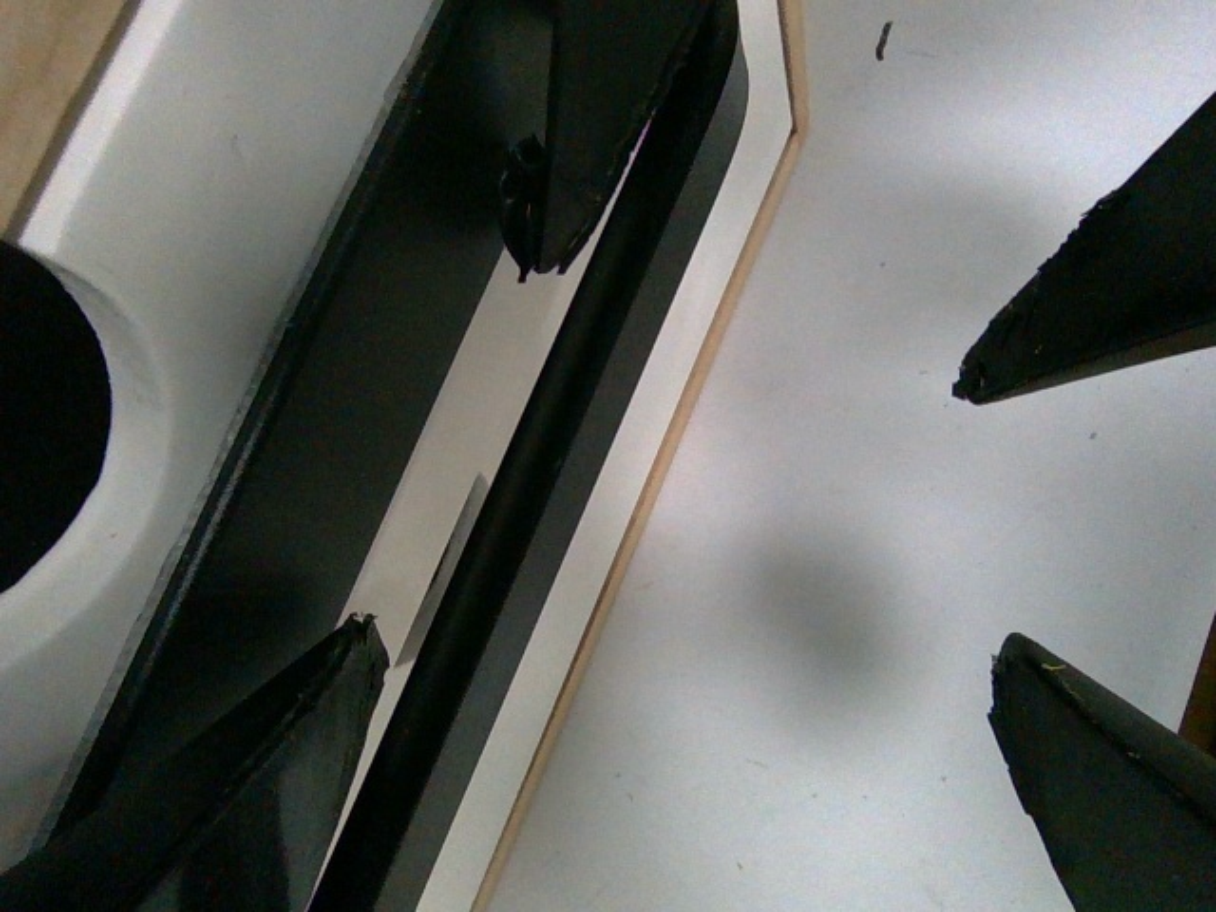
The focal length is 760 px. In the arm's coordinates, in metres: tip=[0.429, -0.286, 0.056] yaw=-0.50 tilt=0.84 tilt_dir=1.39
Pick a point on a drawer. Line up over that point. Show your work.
Drawer: at (209, 246)
Where the gripper would land: (782, 653)
Error right in the image ≈ -0.035 m
Error up in the image ≈ 0.035 m
Image right, in the arm's axes = (cos(yaw), sin(yaw)) = (cos(-0.50), sin(-0.50)) = (0.878, -0.479)
Image up, in the arm's axes = (-sin(yaw), cos(yaw)) = (0.479, 0.878)
Move = error right × image right + error up × image up = -0.035 × (0.878, -0.479) + 0.035 × (0.479, 0.878) = (-0.014, 0.047) m
Goal = tip + move = (0.429, -0.286) + (-0.014, 0.047) = (0.415, -0.239) m
Distance to move = √((-0.014)² + 0.047²) = 0.049 m
Lined up to begin with (within 0.02 m)? 0.049 ≥ 0.02, so no
